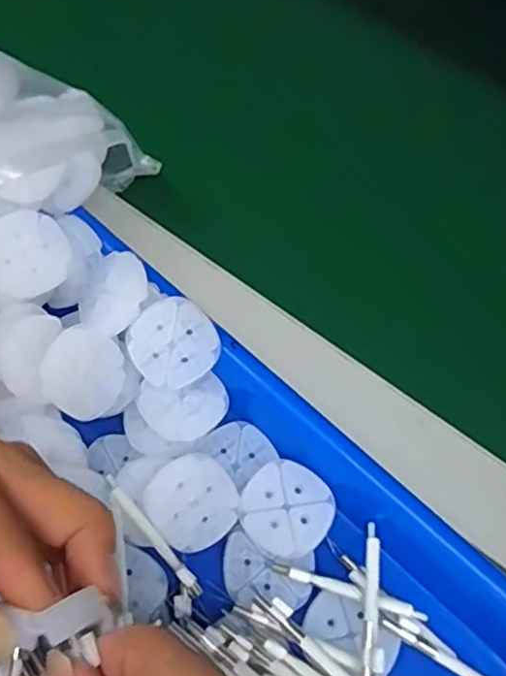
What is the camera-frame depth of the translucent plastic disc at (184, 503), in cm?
27.3
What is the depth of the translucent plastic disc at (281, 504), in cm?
27.5
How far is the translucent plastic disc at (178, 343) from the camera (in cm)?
28.3
